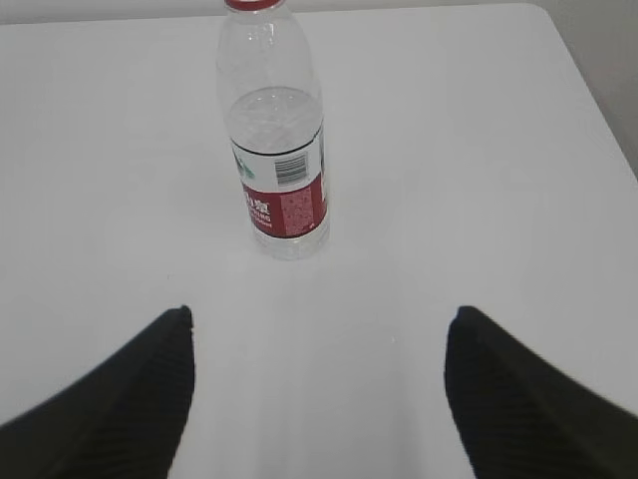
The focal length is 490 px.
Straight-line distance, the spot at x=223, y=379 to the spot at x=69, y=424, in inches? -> 10.6in
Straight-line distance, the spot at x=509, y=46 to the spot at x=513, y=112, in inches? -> 4.4in
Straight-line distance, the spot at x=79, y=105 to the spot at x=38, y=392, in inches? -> 11.7in
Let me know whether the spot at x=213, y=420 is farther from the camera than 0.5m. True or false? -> false
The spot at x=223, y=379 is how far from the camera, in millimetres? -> 330mm
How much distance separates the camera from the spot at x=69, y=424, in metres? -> 0.074m
